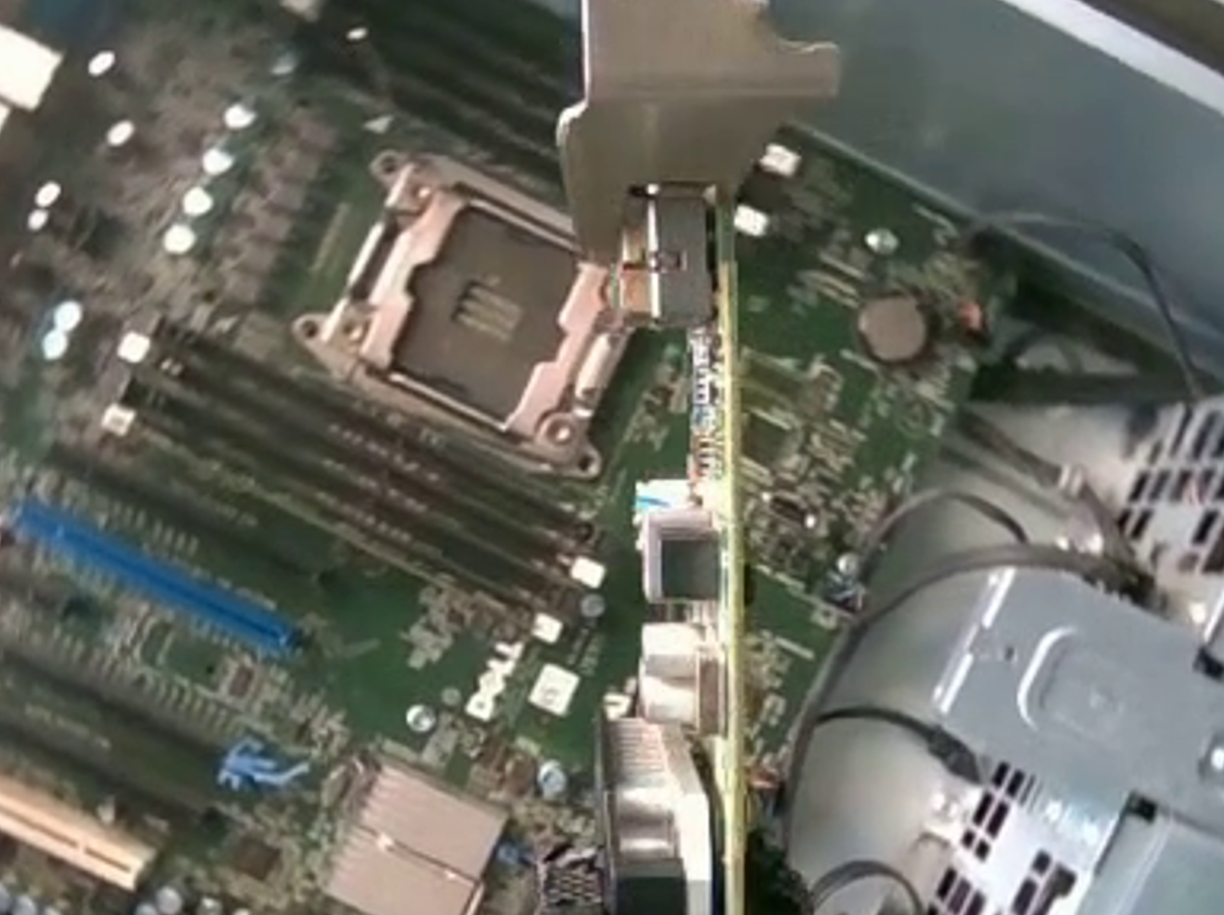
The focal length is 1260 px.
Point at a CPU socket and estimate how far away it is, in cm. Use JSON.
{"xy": [472, 316], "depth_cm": 38.1}
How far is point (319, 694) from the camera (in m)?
0.384
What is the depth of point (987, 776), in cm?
39.7
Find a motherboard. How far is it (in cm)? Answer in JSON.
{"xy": [224, 656], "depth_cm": 38.3}
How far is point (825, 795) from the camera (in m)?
0.399
